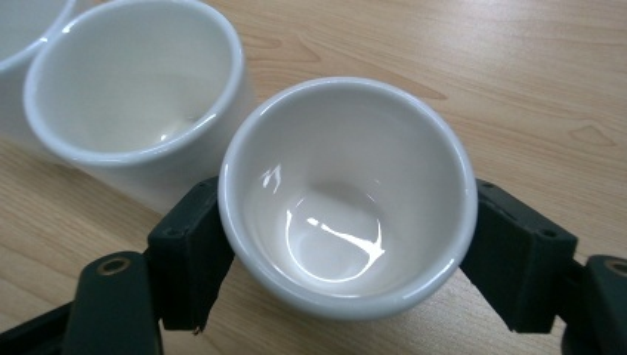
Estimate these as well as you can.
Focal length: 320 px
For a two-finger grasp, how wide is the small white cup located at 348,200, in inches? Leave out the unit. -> 2.1
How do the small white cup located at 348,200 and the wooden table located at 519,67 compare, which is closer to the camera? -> small white cup
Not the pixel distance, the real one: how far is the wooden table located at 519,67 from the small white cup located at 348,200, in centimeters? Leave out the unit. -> 14.6
